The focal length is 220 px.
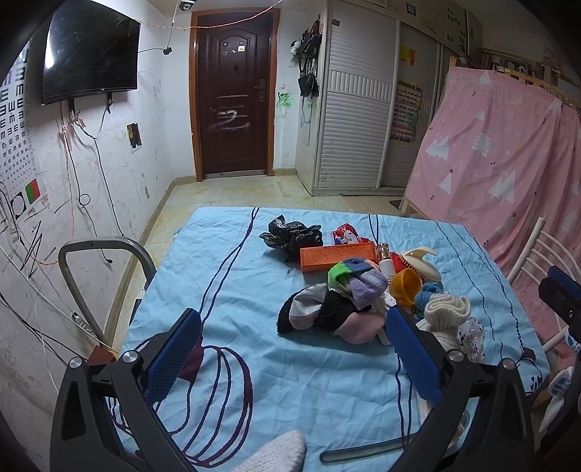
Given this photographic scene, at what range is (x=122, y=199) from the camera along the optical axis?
3.619 ft

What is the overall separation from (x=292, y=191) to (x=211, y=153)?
3.381 ft

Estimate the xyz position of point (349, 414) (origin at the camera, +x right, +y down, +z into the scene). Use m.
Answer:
(0.047, 0.137, 0.141)

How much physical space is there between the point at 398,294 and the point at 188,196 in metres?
2.247

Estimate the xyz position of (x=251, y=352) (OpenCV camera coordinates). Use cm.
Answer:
(-3.7, 9.5, 18.4)

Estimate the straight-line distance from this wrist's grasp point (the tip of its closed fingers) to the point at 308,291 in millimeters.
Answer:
70

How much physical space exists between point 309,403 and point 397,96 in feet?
7.945

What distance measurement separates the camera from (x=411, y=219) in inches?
15.60

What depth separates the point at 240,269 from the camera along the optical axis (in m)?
0.272

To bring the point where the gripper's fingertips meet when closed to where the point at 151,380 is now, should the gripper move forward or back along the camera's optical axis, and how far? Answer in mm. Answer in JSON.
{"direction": "back", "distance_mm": 74}

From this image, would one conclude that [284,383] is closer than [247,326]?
Yes

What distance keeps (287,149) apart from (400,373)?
2.546 metres

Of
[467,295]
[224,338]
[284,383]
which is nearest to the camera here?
[284,383]

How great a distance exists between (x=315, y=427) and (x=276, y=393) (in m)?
0.045

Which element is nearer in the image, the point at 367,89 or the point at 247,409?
the point at 247,409

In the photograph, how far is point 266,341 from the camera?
192 millimetres

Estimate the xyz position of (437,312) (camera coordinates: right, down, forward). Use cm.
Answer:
(12.3, 5.5, 15.4)

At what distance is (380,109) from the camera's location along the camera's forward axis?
1.686 meters

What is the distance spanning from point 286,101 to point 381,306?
7.991ft

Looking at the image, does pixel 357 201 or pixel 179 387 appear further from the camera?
pixel 357 201

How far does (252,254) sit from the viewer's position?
0.970 feet

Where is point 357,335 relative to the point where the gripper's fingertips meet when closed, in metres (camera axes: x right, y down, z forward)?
(0.059, 0.043, 0.050)

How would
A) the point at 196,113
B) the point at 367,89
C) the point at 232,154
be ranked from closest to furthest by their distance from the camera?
the point at 367,89 → the point at 196,113 → the point at 232,154

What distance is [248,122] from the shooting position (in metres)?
2.120

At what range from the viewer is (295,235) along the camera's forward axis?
28.0 cm

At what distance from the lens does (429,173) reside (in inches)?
55.11

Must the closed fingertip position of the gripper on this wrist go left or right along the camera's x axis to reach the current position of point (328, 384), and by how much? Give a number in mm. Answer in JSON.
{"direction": "right", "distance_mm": 31}
